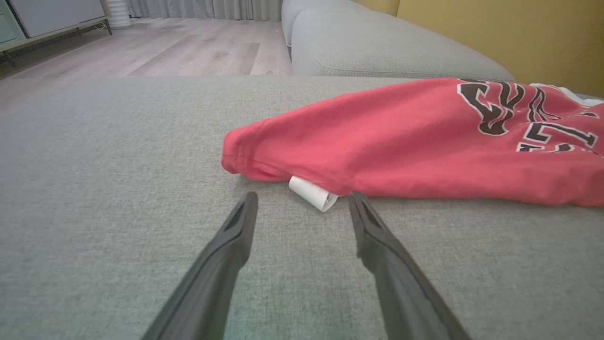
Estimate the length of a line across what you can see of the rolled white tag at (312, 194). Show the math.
Actual span ≈ 3.1 cm
Edge pixels: (289, 183), (333, 205)
Apparent span = √((333 − 289)² + (205 − 183)²) = 49 px
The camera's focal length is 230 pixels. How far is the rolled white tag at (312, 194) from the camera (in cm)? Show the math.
Depth = focal length × actual span / apparent span = 230 × 3.1 / 49 = 14.6 cm
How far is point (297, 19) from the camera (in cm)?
121.8
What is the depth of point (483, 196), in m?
0.149
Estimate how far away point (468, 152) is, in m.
0.176
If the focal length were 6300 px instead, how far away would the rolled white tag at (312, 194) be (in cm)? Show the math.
Depth = focal length × actual span / apparent span = 6300 × 3.1 / 49 = 398.6 cm
